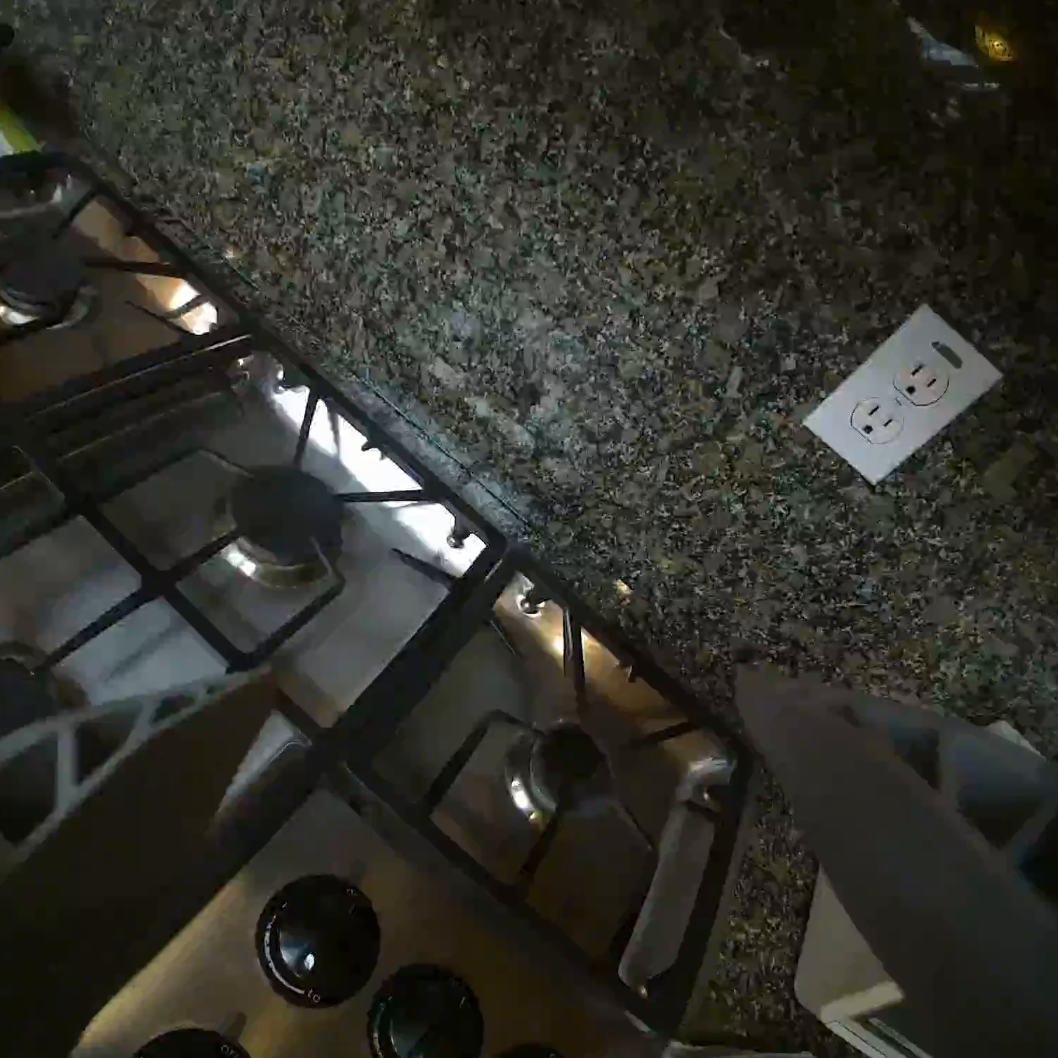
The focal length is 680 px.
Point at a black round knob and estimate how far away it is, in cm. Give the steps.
Location: (313, 940)
Opposite edges: (289, 882), (348, 999)
Span in the image = sqrt((348 - 289)**2 + (999 - 882)**2) = 131 px
Real span ~ 6.9 cm
Distance from the camera = focal length * real span / span in the image = 680 * 6.9 / 131 = 35.8 cm
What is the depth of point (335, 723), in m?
0.41
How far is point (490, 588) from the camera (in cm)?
53.5
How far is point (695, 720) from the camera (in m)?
0.55
